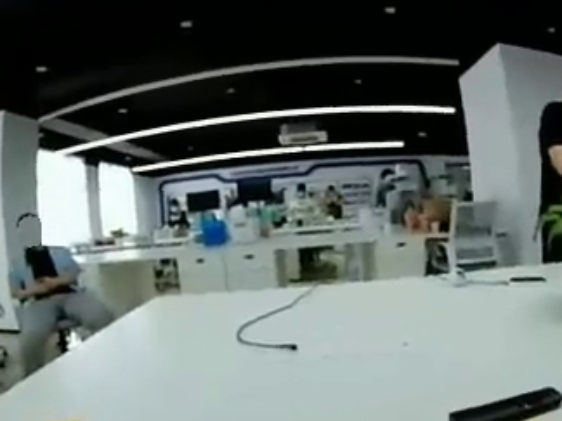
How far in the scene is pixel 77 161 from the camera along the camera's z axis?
16.766 feet

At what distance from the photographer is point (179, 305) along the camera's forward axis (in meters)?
1.06

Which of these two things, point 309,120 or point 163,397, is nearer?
point 163,397

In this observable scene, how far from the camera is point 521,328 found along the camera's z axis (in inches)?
21.98

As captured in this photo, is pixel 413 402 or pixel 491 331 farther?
pixel 491 331

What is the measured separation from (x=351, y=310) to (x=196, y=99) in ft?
13.94

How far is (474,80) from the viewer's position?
3.21 metres

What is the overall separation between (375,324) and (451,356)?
231 mm

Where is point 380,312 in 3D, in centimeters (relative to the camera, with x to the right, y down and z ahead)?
(23.1, 23.5, 80.5)

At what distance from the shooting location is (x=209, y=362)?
0.59 m

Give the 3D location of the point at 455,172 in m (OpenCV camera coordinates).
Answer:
(2.777, -0.663, 5.402)

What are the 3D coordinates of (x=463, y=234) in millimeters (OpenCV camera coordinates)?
(1479, 171, 2708)

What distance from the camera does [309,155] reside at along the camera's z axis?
5558 mm

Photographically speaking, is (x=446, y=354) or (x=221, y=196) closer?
(x=446, y=354)

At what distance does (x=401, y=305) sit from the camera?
838 mm

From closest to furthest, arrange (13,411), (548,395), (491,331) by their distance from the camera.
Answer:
(548,395)
(13,411)
(491,331)

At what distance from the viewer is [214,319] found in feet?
2.88

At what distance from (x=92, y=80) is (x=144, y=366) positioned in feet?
11.78

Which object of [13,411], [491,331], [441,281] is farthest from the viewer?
[441,281]

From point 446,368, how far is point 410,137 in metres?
5.57

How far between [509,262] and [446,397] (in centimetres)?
287.1

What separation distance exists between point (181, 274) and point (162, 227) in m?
2.79

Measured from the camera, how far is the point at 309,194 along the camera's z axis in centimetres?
555.8
